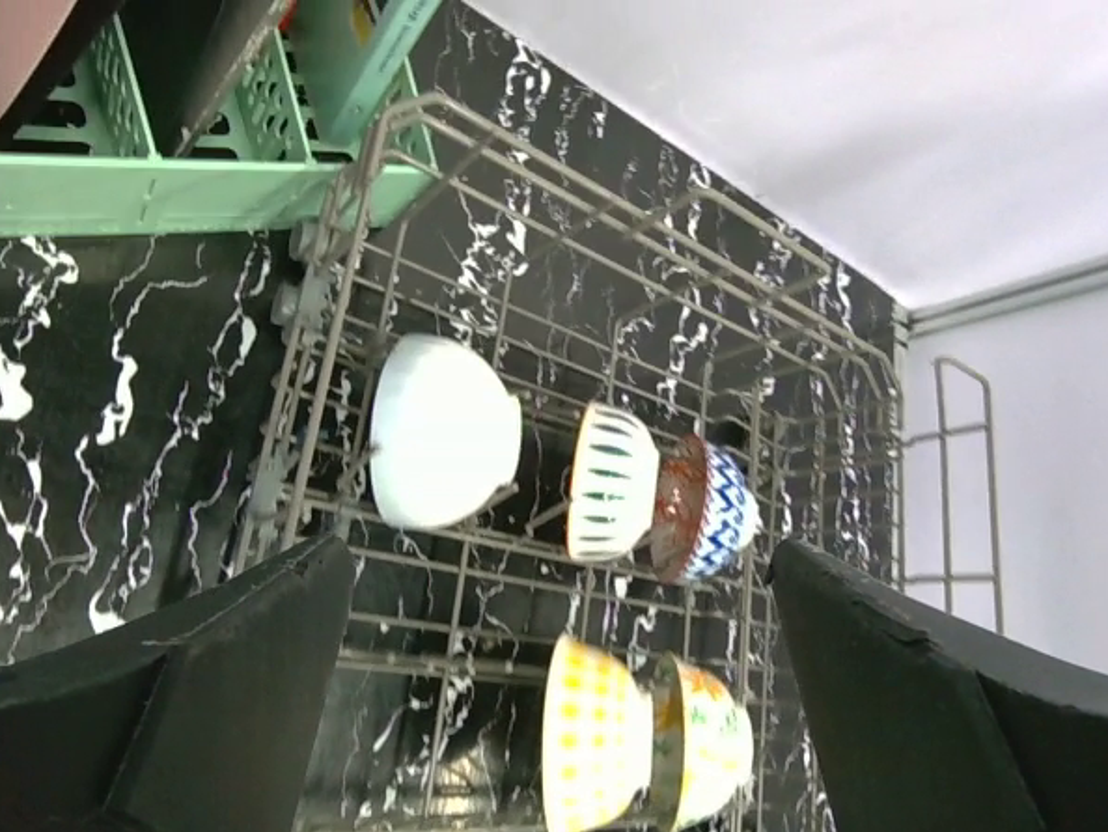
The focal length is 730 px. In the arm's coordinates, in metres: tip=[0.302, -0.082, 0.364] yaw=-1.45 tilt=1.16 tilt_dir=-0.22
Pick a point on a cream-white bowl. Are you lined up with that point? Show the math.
Cream-white bowl: pixel (446, 420)
Going straight down, the gripper lands at: (210, 567)
Gap right in the image ≈ 0.088 m
Gap up in the image ≈ 0.080 m
Image right, in the arm's axes = (cos(yaw), sin(yaw)) = (cos(-1.45), sin(-1.45)) = (0.121, -0.993)
Image up, in the arm's axes = (-sin(yaw), cos(yaw)) = (0.993, 0.121)
Move = gap right × image right + gap up × image up = 0.088 × (0.121, -0.993) + 0.080 × (0.993, 0.121) = (0.090, -0.078) m
New position = tip + move = (0.302, -0.082) + (0.090, -0.078) = (0.392, -0.160) m
Length of the move = √(0.090² + (-0.078)²) = 0.119 m
Lined up (within 0.02 m)? 0.119 ≥ 0.02, so no
